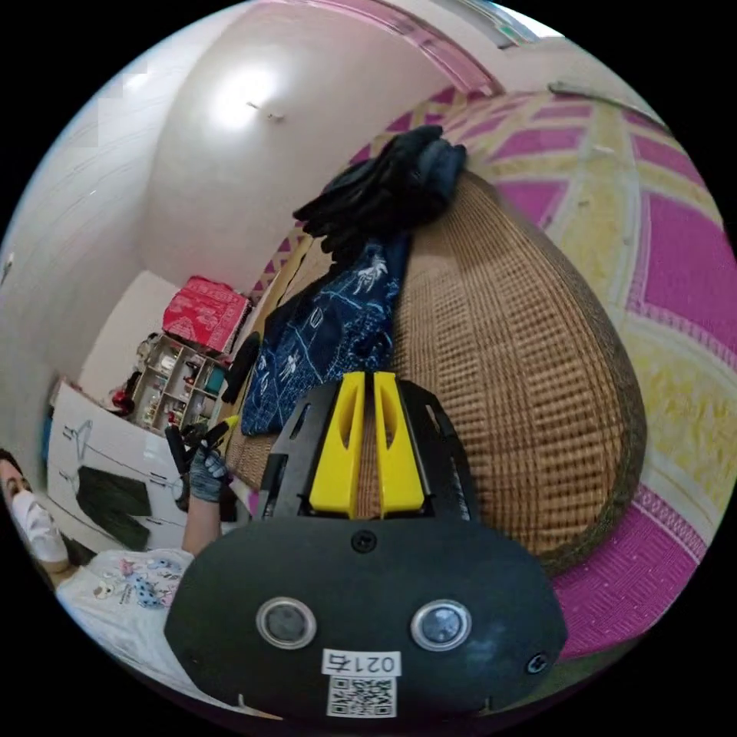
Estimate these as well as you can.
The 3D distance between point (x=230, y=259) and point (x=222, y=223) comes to 0.5 m.
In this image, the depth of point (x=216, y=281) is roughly 2.4 m.
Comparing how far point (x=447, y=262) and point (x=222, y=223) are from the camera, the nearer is point (x=447, y=262).
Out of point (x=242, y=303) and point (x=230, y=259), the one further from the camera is point (x=242, y=303).
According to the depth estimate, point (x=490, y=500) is 0.1 m from the camera.
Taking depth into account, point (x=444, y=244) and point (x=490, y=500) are 0.3 m apart.
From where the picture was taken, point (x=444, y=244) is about 0.2 m away.
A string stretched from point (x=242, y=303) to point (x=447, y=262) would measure 3.0 m.
